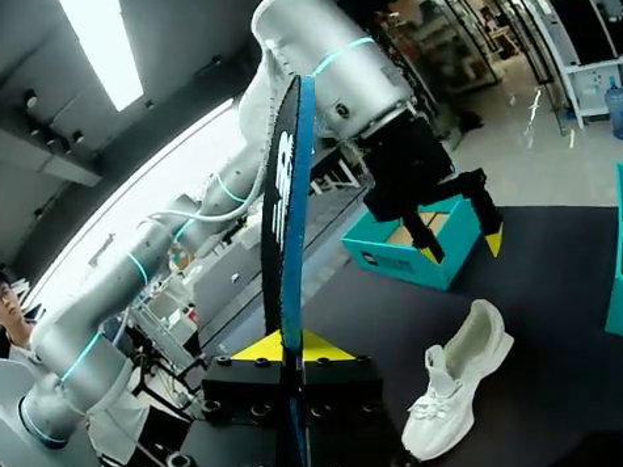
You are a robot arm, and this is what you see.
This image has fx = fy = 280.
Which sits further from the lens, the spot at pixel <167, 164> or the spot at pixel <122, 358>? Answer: spot at pixel <167, 164>
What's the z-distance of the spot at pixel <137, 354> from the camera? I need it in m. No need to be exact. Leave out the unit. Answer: 1.8
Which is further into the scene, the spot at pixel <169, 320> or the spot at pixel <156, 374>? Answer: spot at pixel <156, 374>
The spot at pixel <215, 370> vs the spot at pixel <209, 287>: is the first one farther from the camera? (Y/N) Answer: N
